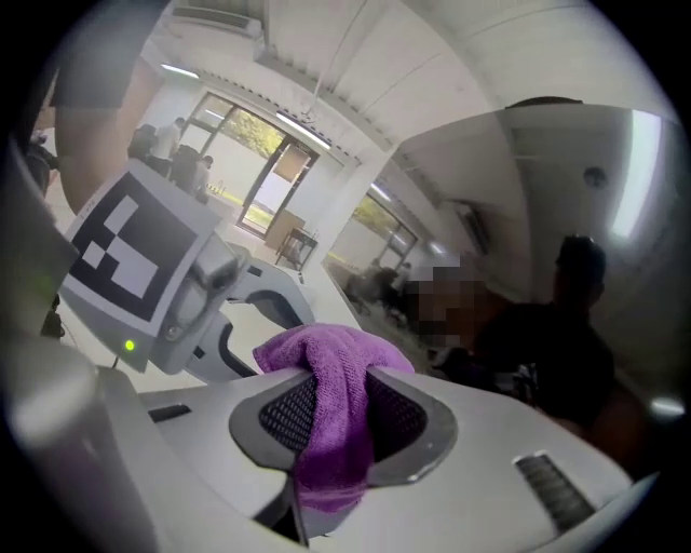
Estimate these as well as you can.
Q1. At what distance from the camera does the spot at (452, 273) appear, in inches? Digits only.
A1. 9.3

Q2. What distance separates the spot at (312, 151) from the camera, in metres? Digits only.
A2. 3.506

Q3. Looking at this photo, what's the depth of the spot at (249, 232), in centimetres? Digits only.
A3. 364.7

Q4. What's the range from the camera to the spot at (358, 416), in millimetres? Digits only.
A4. 79

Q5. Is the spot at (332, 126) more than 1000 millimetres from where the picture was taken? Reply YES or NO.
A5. YES

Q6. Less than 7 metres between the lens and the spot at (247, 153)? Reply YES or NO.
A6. YES

